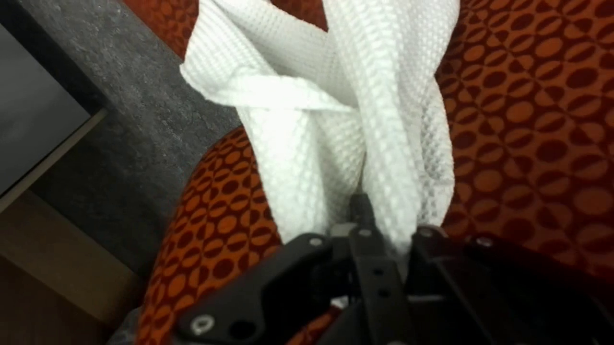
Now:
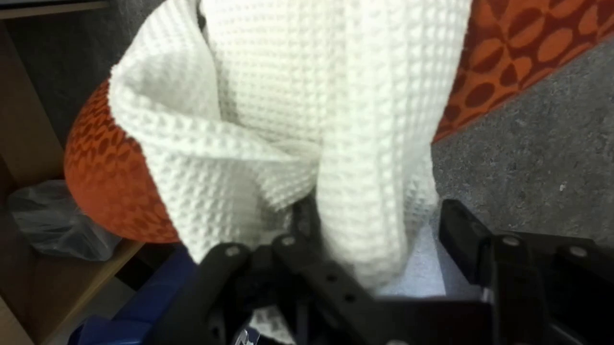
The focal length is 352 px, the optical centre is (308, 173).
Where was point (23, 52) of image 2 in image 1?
[43, 193]
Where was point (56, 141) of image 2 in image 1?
[113, 258]
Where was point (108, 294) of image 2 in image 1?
out of view
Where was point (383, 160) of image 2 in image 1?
moved
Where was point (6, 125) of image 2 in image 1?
[64, 272]
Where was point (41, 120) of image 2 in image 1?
[91, 246]
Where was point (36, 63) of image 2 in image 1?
[61, 198]
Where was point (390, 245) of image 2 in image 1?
moved
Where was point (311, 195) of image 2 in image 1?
moved
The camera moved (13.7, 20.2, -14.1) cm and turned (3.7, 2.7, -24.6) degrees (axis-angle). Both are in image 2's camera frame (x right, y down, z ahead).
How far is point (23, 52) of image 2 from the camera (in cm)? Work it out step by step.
In image 1: (43, 193)
Lens distortion: small
Without the rotation = (43, 193) rotated by (-3.7, -2.7, 24.6) degrees = (29, 97)
Shift in y = 97 − 52 = 45 px
Pixels from centre = 97 − 173 = -76 px
Depth = (focal length × move down − pixels from centre × move ahead) ÷ shift = (352 × 20.2 − (-76) × (-14.1)) ÷ 45 = (7110.4 − 1071.6) ÷ 45 = 6038.8 ÷ 45 = 134.2 cm
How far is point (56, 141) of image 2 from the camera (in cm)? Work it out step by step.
In image 1: (113, 258)
Lens distortion: small
Without the rotation = (113, 258) rotated by (-3.7, -2.7, 24.6) degrees = (66, 188)
Shift in y = 188 − 141 = 47 px
Pixels from centre = 188 − 173 = 15 px
Depth = (focal length × move down − pixels from centre × move ahead) ÷ shift = (352 × 20.2 − 15 × (-14.1)) ÷ 47 = (7110.4 − (-211.5)) ÷ 47 = 7321.9 ÷ 47 = 155.8 cm
